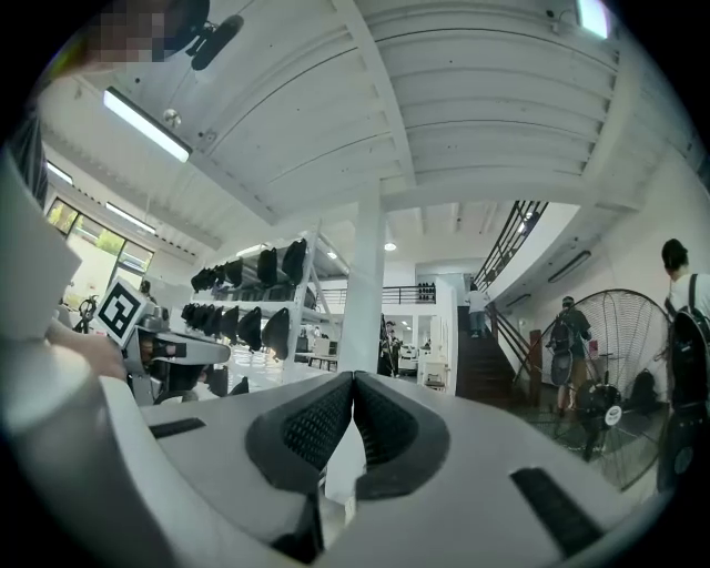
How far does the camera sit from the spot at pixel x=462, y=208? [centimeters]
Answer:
538.1cm
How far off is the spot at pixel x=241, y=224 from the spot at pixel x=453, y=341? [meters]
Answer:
4.114m
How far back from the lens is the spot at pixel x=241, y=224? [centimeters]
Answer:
236.5cm
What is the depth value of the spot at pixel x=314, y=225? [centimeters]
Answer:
98.6cm
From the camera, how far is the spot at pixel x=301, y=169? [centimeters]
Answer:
150.3cm
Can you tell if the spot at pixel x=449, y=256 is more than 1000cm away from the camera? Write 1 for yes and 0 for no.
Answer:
0
